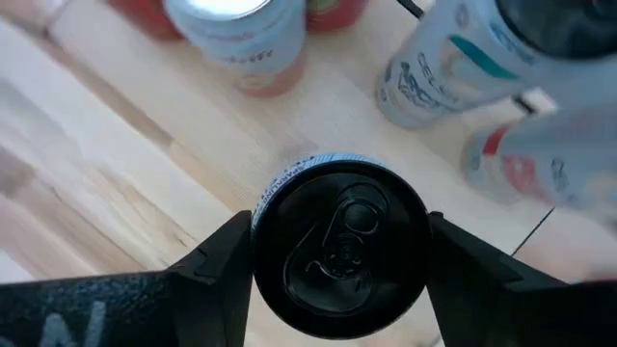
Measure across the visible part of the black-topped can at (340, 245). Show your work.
True size ≈ 5.3 cm
Endpoints: (253, 245), (429, 245)
Apparent size = 429 - 253 = 176 px
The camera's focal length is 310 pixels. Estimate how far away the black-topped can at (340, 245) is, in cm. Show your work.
Depth = focal length · true size / apparent size = 310 · 5.3 / 176 = 9.3 cm
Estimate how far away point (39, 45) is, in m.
0.294
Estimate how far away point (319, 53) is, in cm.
24.1
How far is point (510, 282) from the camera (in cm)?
6.4
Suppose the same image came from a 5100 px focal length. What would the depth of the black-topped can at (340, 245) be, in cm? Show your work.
Depth = focal length · true size / apparent size = 5100 · 5.3 / 176 = 153.6 cm
